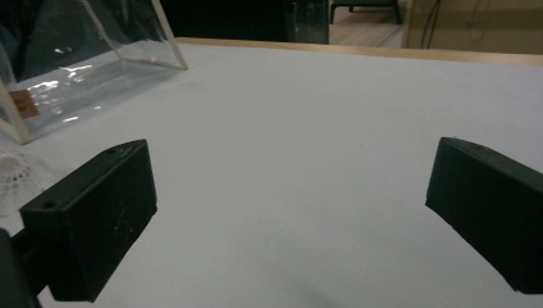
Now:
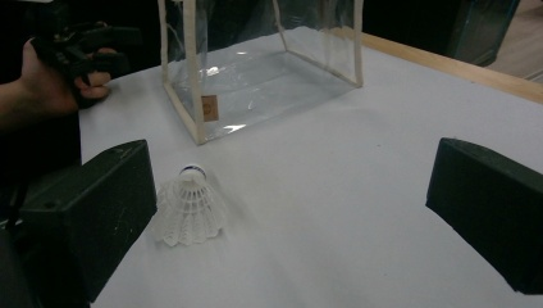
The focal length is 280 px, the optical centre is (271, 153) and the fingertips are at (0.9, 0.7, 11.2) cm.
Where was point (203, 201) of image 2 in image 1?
[26, 180]
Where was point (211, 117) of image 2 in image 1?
[30, 113]
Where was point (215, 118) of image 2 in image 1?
[36, 113]
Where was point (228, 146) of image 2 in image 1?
[58, 137]
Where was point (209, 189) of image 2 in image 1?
[34, 169]
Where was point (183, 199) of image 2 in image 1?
[2, 183]
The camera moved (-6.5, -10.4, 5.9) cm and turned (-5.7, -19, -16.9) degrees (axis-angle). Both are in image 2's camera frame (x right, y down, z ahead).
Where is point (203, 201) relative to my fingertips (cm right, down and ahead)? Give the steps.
Same point in image 1: (26, 180)
Lens distortion: small
Corrected for the turn = (26, 180) rotated by (5.7, 19, 16.9) degrees = (161, 103)
Shift in y = 103 - 201 = -98 px
Pixels from centre = 103 - 153 = -50 px
Depth = (focal length · move down - pixels from centre · move ahead) / shift = (280 · (-10.4) - (-50) · 5.9) / (-98) = (-2912 - (-295)) / (-98) = -2617 / (-98) = 26.7 cm
Right of the camera = (x - centre x) · depth / focal length = (203 - 271) · 26.7 / 280 = -6.5 cm
Down from the camera = (y - centre y) · depth / focal length = (201 - 153) · 26.7 / 280 = 4.6 cm
From the fingertips = (right, down, depth) - fingertips = (-6.5, 4.6, 26.7) - (0.9, 0.7, 11.2) = (-7.4, 3.9, 15.5) cm
If I closed now, would that point be between the fingertips? no
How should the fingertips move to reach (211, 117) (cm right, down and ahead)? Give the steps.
Same point in image 1: (30, 113)
Lens distortion: small
Corrected for the turn = (30, 113) rotated by (5.7, 19, 16.9) degrees = (175, 48)
Shift in y = 48 - 117 = -69 px
Pixels from centre = 48 - 153 = -105 px
Depth = (focal length · move down - pixels from centre · move ahead) / shift = (280 · (-10.4) - (-105) · 5.9) / (-69) = (-2912 - (-619.5)) / (-69) = -2292.5 / (-69) = 33.2 cm
Right of the camera = (x - centre x) · depth / focal length = (211 - 271) · 33.2 / 280 = -7.1 cm
Down from the camera = (y - centre y) · depth / focal length = (117 - 153) · 33.2 / 280 = -4.3 cm
From the fingertips = (right, down, depth) - fingertips = (-7.1, -4.3, 33.2) - (0.9, 0.7, 11.2) = (-8.0, -5.0, 22.0) cm
If I closed now, would that point be between the fingertips? no
